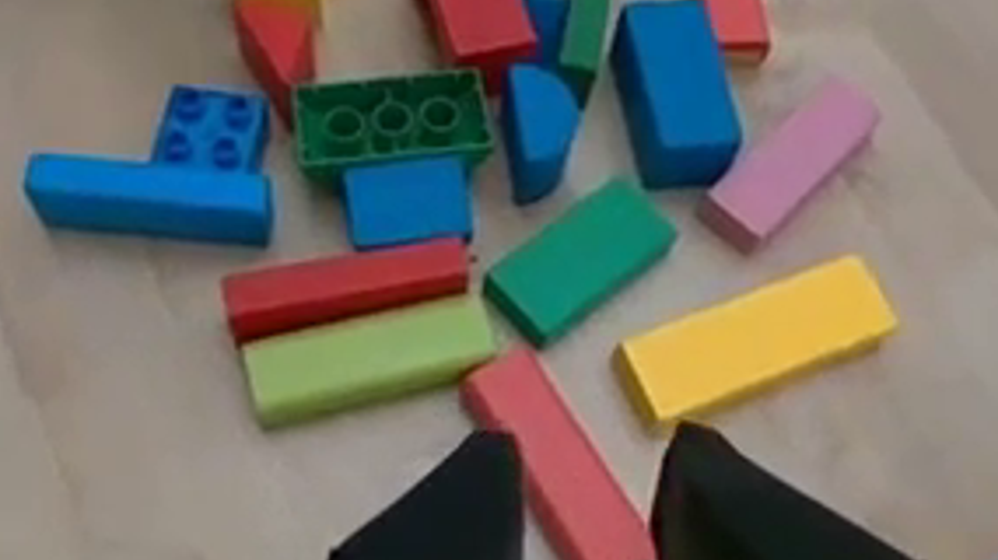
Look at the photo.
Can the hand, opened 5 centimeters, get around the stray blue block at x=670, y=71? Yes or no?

yes

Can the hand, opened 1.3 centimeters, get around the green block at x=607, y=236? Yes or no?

no

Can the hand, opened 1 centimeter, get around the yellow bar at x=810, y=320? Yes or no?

no

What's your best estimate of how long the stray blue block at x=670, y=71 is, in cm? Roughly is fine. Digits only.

7

